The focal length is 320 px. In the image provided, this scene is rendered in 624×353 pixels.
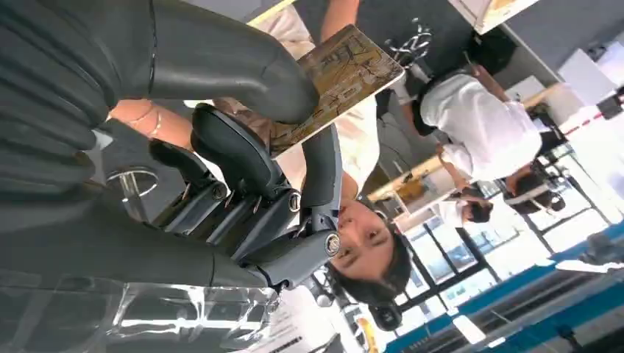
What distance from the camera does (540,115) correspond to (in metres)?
2.589

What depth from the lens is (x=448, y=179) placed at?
277.8 cm

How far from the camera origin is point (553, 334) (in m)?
3.475

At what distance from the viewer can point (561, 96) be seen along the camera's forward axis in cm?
243.8

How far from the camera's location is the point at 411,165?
8.437ft

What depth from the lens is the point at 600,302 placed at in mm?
3291

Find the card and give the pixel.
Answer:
(346,77)

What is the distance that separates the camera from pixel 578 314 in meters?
3.366
